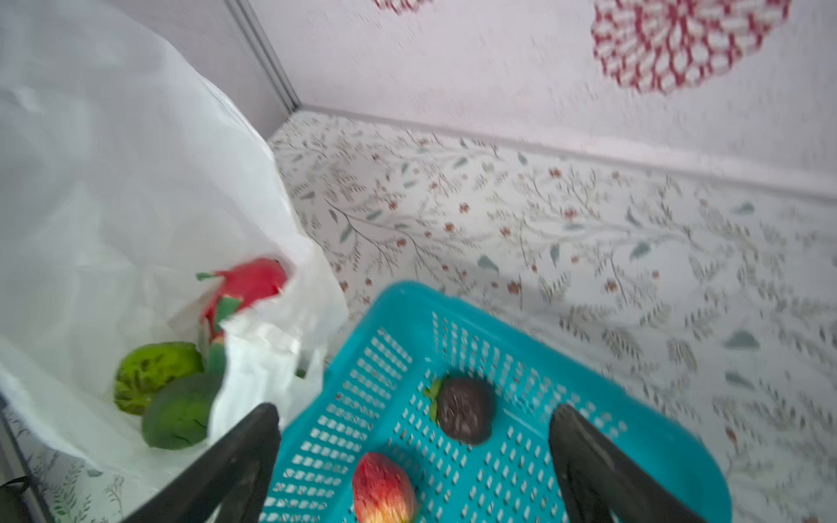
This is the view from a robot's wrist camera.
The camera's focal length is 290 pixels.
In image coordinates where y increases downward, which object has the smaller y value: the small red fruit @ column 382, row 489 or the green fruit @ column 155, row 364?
the green fruit

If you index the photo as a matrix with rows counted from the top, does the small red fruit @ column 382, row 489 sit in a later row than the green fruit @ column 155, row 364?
yes

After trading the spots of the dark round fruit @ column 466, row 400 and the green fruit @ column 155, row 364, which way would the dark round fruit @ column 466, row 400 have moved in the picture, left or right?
left

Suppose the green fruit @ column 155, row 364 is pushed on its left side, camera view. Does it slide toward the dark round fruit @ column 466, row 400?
yes

